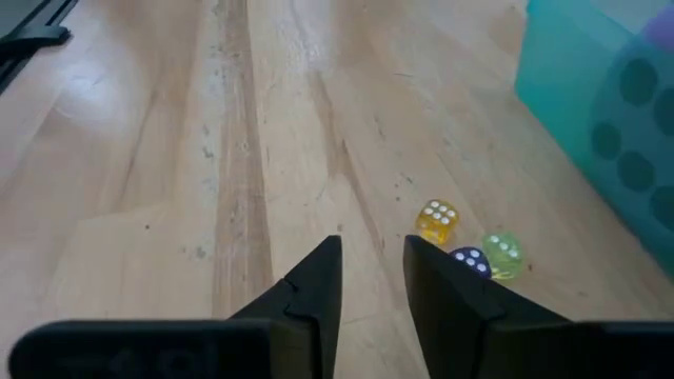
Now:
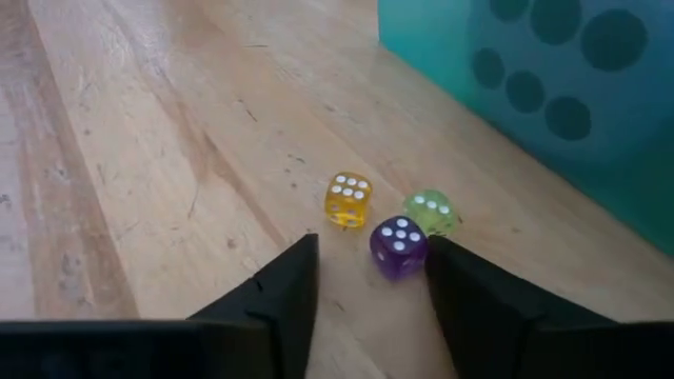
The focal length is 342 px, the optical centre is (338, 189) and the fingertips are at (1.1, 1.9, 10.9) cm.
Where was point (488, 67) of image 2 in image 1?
[606, 140]
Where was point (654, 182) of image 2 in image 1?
out of view
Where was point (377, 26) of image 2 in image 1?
[515, 75]
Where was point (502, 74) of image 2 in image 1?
[619, 149]
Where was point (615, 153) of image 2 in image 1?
out of view
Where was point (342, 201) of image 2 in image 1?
[430, 221]
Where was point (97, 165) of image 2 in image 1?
[266, 147]
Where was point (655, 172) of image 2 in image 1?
out of view
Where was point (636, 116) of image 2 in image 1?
out of view
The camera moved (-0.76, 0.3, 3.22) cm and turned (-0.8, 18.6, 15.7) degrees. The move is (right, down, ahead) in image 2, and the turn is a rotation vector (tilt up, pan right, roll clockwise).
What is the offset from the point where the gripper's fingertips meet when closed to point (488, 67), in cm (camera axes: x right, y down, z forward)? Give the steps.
In image 1: (606, 140)
Lens distortion: small
Without the rotation = (606, 140) rotated by (0.8, -18.6, -15.7) degrees = (442, 97)
Disparity in x = 442 - 488 = -46 px
Pixels from centre = 442 - 338 = 104 px
Depth = (focal length * move right - pixels from centre * move ahead) / disparity = (342 * (-0.76) - 104 * 3.22) / (-46) = (-259.92 - 334.88) / (-46) = -594.8 / (-46) = 12.9 cm
Right of the camera = (x - centre x) * depth / focal length = (488 - 338) * 12.9 / 342 = 5.7 cm
Down from the camera = (y - centre y) * depth / focal length = (67 - 189) * 12.9 / 342 = -4.6 cm
Offset = (right, down, depth) - fingertips = (5.7, -4.6, 12.9) - (1.1, 1.9, 10.9) = (4.6, -6.5, 2.0) cm
Between the fingers? no
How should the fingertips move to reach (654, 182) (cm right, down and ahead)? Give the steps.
In image 1: out of view, so can't triangulate
Estimated depth ~ 10.4 cm
Right of the camera = (x - centre x) * depth / focal length = (654 - 338) * 10.4 / 342 = 9.6 cm
Down from the camera = (y - centre y) * depth / focal length = (182 - 189) * 10.4 / 342 = -0.2 cm
Offset = (right, down, depth) - fingertips = (9.6, -0.2, 10.4) - (1.1, 1.9, 10.9) = (8.5, -2.1, -0.5) cm
Between the fingers? no
